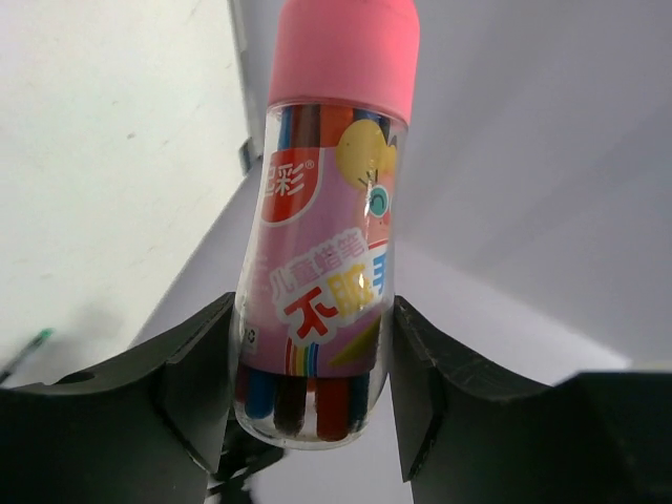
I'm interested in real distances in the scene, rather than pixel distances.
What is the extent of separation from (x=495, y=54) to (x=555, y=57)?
0.063 m

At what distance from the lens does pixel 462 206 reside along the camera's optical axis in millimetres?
744

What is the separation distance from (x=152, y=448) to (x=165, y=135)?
54.4cm

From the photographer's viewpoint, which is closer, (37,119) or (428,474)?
(428,474)

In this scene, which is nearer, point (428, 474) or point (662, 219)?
point (428, 474)

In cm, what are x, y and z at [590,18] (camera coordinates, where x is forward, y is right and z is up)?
(38.4, 24.7, 22.4)

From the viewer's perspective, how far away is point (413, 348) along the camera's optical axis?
9.5 cm

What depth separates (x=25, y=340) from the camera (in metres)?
0.484

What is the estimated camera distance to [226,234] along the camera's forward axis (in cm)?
92.2

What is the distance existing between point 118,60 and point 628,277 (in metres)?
0.805

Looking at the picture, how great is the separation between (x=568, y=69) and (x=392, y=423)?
2.154 ft

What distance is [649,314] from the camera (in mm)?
753

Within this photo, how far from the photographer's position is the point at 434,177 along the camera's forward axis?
0.719 m

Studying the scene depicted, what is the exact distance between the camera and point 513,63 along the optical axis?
461mm

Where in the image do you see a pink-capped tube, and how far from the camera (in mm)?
(323, 252), 107 mm

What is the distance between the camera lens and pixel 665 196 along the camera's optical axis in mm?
510

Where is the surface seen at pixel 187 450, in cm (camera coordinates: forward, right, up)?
(9.2, -3.2, -4.4)

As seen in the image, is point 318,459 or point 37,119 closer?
point 37,119
